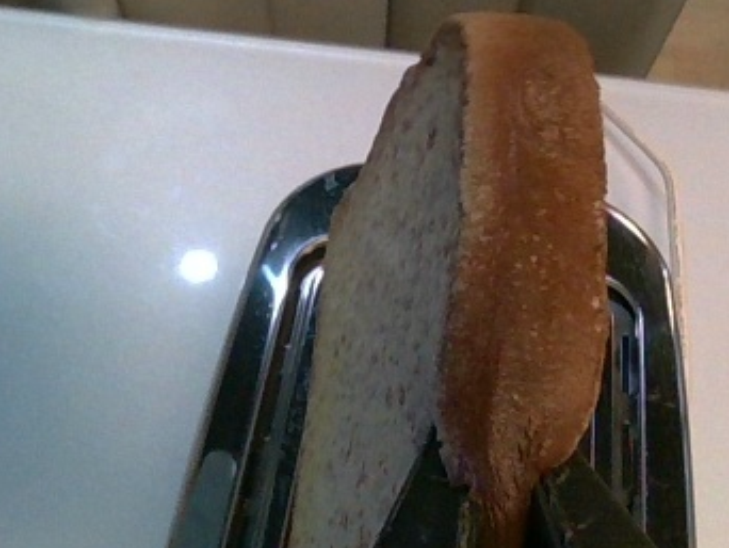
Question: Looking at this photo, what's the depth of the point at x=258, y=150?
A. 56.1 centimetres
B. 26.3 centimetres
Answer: A.

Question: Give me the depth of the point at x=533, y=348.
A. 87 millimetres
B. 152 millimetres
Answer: A.

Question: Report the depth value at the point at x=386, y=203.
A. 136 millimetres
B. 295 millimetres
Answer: A.

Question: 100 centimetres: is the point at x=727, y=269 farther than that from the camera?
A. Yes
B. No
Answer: B.

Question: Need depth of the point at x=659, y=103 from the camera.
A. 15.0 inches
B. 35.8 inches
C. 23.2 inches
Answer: C.

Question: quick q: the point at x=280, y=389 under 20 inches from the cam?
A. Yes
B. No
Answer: A.

